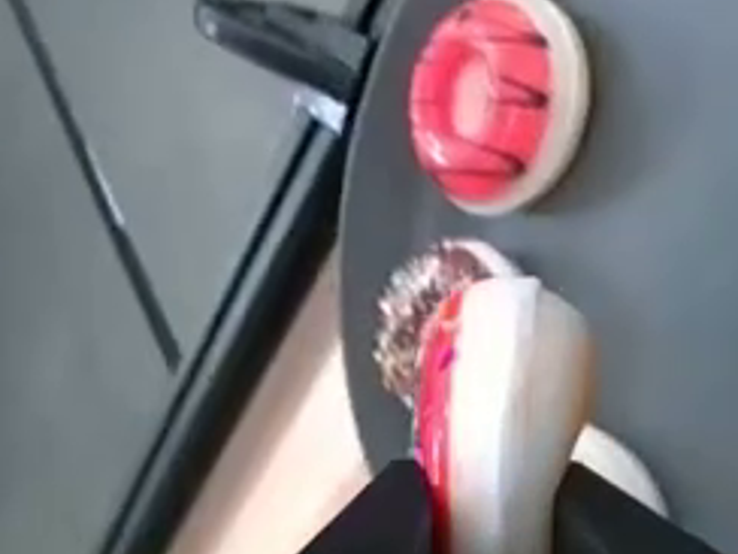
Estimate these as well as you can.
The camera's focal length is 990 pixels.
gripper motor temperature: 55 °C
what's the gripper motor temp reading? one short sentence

The gripper motor temperature is 55 °C.

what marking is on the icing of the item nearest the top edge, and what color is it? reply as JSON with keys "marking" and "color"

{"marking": "zigzag lines", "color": "black"}

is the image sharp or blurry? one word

blurry

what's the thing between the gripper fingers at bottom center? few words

a toy-like donut

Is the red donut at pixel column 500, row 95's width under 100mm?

Yes

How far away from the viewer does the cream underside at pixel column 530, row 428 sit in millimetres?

Approx. 98mm

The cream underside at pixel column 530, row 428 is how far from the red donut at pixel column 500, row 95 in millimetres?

Approx. 131mm

